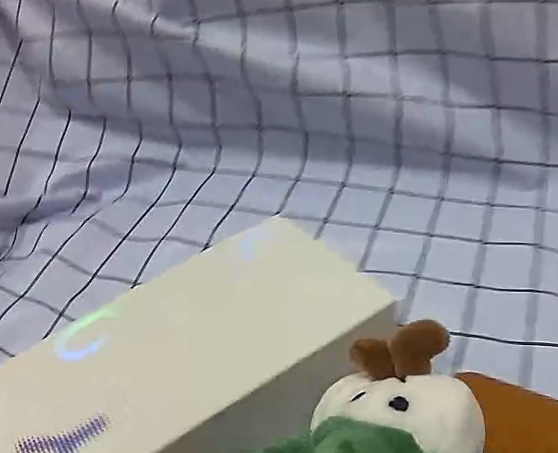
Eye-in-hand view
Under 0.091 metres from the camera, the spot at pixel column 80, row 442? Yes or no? no
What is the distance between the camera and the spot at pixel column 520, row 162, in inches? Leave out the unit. 14.4
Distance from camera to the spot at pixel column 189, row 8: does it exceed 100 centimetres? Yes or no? no
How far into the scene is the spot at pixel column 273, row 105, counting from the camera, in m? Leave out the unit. 0.402
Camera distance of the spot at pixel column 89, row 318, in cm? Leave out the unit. 25.3
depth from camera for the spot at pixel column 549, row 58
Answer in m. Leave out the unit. 0.328
